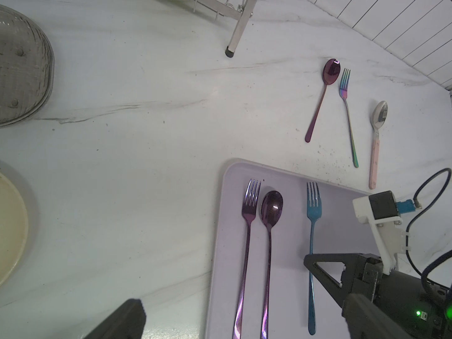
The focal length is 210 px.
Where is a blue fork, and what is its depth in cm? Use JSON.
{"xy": [314, 201], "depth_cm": 37.8}
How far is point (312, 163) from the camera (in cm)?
40.0
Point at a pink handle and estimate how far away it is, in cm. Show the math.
Location: (376, 141)
Edges: (372, 189), (376, 137)
Size in the image = √((376 − 372)² + (189 − 137)²) = 52 px
Physical size ≈ 12.1 cm
Depth = focal length × physical size / size in the image = 210 × 12.1 / 52 = 48.9 cm
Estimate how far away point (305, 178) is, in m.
0.386
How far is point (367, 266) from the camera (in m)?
0.244
